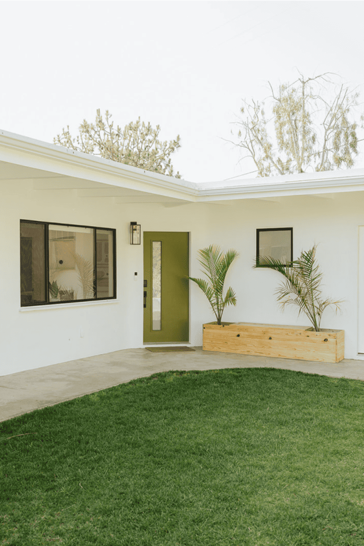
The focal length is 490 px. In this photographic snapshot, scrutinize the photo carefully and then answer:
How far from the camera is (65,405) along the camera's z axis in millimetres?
4930

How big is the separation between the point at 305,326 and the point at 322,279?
32.9 inches

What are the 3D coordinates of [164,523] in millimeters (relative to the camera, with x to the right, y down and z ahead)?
(-98, 1406, 2740)

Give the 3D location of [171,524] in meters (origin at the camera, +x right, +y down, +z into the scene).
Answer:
(-0.06, 1.41, 2.72)

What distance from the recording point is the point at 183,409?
4875 millimetres

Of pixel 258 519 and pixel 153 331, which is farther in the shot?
pixel 153 331

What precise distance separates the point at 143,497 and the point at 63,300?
480cm

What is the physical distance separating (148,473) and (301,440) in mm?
1356

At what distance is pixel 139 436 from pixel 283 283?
4.93 m

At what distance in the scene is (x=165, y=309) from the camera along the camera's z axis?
902 centimetres

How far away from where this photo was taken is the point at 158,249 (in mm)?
9031

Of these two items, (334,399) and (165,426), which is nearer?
(165,426)

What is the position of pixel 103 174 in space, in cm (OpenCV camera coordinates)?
(-95, -120, 594)

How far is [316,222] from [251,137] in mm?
12901

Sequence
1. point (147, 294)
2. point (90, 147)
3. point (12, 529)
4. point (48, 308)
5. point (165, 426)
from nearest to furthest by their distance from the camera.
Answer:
point (12, 529) < point (165, 426) < point (48, 308) < point (147, 294) < point (90, 147)

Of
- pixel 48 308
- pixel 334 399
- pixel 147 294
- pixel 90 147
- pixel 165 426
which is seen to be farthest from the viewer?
pixel 90 147

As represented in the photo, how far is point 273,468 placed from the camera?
3.45 metres

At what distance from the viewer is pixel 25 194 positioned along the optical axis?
265 inches

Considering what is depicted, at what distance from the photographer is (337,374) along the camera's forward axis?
6.47 m

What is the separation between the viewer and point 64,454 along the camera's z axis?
3680 mm

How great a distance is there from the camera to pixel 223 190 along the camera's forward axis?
25.2ft

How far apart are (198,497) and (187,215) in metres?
6.43

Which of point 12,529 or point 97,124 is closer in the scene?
point 12,529
